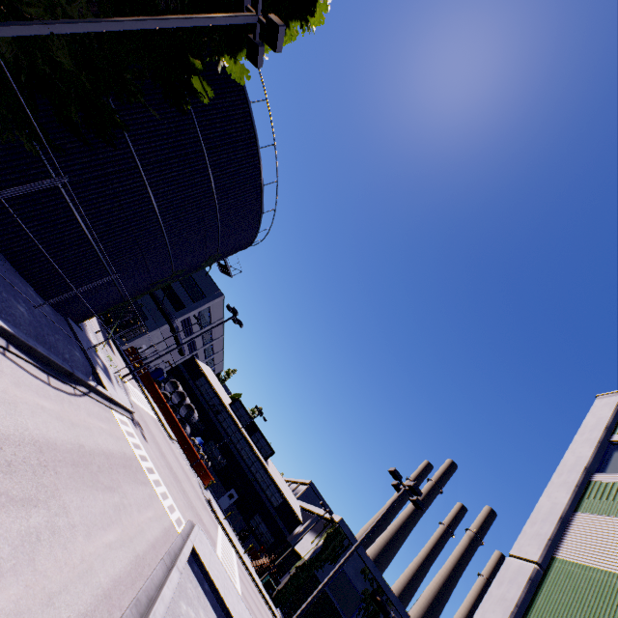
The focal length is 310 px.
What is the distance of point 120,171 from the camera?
13195mm

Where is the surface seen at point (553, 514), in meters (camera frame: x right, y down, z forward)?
(6.96, 5.84, 8.79)

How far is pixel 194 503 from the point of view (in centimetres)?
2303

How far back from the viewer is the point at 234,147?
15859 millimetres

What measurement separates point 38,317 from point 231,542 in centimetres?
2918

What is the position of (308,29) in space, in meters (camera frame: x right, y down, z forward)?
(-0.02, -12.67, 14.01)

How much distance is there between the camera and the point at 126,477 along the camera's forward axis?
1113 cm

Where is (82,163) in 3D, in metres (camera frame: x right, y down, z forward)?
(-9.04, -5.80, 12.34)

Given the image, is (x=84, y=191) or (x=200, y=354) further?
(x=200, y=354)

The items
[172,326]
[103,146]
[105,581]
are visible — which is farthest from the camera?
[172,326]

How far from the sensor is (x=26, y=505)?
5113 millimetres

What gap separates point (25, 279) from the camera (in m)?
13.1

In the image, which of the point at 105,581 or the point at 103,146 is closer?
the point at 105,581

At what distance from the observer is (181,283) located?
1813 inches

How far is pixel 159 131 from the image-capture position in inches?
535

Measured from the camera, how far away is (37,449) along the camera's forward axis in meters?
6.45

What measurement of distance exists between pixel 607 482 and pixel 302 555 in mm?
39260

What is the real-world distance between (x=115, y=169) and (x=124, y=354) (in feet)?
96.4

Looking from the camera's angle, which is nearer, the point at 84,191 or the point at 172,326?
the point at 84,191

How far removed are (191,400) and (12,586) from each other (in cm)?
4746

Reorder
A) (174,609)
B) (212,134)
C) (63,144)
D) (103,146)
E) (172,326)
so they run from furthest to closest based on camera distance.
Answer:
(172,326) → (212,134) → (103,146) → (63,144) → (174,609)

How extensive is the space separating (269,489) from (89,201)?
44.7 m

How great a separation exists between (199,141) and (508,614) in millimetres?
19579
